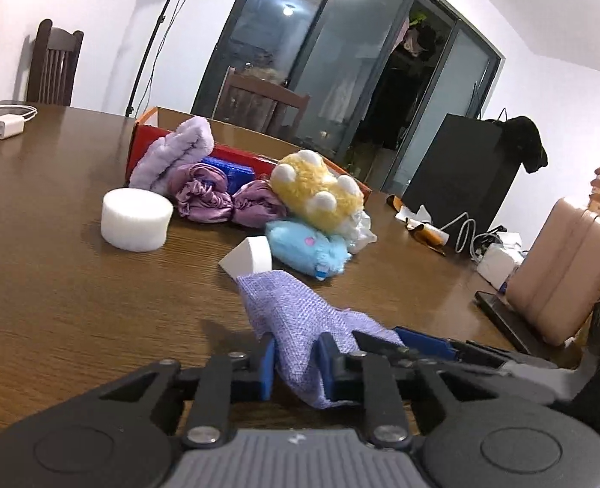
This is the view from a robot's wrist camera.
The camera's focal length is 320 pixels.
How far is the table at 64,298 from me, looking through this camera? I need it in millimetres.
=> 153
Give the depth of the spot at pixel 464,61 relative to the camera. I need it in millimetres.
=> 2243
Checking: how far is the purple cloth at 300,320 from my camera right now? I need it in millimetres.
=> 151
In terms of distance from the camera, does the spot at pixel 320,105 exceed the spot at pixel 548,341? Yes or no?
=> yes
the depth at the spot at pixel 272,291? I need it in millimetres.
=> 166
